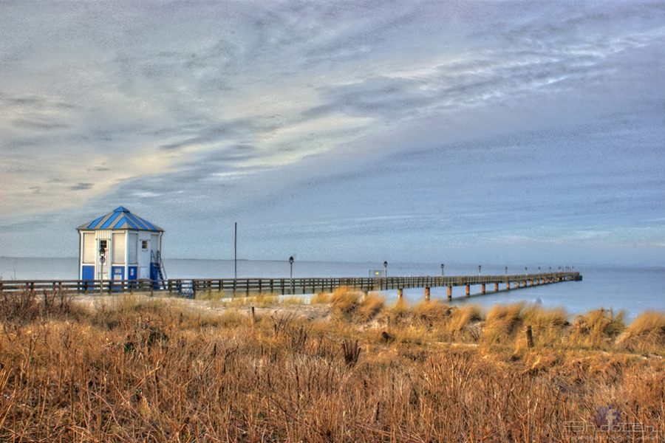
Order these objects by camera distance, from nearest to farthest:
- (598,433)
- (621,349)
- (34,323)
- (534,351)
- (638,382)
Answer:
1. (598,433)
2. (638,382)
3. (34,323)
4. (534,351)
5. (621,349)

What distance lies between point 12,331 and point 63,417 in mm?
3953

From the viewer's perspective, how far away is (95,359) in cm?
629

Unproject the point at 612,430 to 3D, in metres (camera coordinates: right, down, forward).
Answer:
(2.29, 1.71, 4.03)

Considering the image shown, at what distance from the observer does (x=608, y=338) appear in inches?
582

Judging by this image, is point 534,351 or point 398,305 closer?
point 534,351

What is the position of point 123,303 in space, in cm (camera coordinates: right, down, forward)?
(-727, 284, 1717)

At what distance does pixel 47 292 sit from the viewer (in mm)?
14117

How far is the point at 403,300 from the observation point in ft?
70.5

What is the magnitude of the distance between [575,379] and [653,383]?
2.77 meters

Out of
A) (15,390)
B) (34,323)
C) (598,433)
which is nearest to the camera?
(598,433)

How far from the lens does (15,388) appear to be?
4633 mm

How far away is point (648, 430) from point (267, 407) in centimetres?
322

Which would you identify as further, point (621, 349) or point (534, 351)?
point (621, 349)

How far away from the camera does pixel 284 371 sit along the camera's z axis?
611cm

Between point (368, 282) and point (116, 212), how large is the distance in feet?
79.9

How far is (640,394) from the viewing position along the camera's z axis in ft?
17.6

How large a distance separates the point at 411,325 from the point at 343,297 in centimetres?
619

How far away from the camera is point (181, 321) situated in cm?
1273

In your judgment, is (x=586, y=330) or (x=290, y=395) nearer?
(x=290, y=395)

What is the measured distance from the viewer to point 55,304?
1349 cm

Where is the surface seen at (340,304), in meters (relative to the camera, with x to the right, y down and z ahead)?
(0.34, 3.68, 21.84)

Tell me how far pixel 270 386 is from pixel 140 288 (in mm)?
28637
